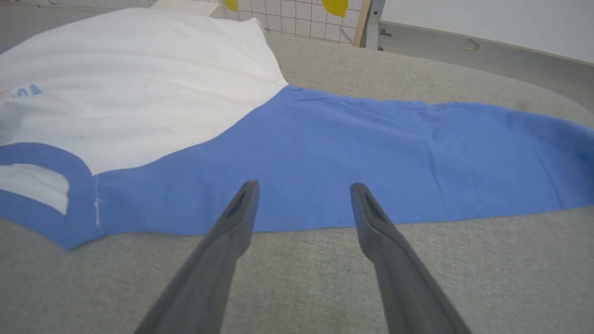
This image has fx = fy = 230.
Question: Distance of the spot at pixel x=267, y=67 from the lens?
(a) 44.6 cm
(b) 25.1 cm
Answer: b

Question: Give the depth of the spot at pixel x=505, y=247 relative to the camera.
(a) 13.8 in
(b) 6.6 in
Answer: b

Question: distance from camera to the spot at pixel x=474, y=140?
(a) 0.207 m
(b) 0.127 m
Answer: a

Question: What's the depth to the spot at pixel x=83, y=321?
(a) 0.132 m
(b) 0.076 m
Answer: a

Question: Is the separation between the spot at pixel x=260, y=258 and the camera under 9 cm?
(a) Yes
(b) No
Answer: b

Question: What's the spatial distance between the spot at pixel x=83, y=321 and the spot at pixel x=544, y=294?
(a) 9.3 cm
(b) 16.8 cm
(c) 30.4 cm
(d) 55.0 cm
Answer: c

